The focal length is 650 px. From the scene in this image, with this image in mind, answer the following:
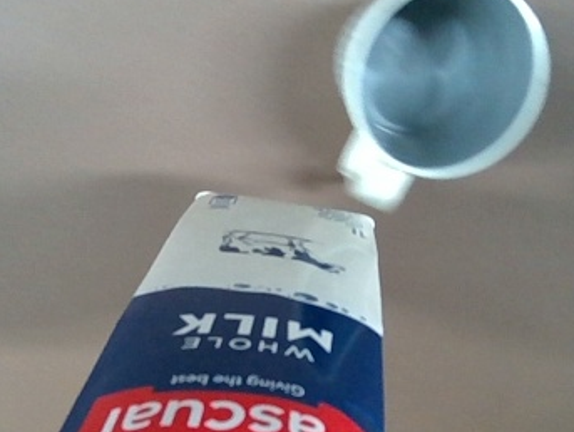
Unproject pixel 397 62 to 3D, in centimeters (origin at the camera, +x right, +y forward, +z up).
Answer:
(6.1, 36.9, 8.4)

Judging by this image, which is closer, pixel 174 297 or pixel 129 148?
pixel 174 297

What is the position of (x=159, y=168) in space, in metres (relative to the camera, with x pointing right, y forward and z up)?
(-0.076, 0.387, 0.028)

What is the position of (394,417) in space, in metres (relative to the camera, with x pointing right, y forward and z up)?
(0.073, 0.436, -0.139)

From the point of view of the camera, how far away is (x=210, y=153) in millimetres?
384

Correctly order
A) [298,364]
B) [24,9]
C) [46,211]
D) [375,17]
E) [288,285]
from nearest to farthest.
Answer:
1. [298,364]
2. [288,285]
3. [375,17]
4. [24,9]
5. [46,211]

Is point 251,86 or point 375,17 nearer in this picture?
point 375,17

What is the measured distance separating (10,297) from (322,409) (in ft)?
1.159

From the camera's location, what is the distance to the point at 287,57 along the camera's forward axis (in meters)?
0.370

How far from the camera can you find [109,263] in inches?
15.92

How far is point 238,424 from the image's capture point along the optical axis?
104 millimetres

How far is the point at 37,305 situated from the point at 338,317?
0.328 metres

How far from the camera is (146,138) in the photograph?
15.05 inches

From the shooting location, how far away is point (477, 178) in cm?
38.8

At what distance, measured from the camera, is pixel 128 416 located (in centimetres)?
10.5

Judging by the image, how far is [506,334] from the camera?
1.369 feet

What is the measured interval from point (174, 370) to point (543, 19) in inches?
12.74

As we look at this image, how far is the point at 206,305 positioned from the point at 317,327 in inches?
0.92

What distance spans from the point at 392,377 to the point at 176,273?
311mm

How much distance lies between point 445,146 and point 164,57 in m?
0.162

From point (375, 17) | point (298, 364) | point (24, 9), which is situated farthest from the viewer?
point (24, 9)

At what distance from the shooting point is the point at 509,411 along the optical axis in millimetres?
434
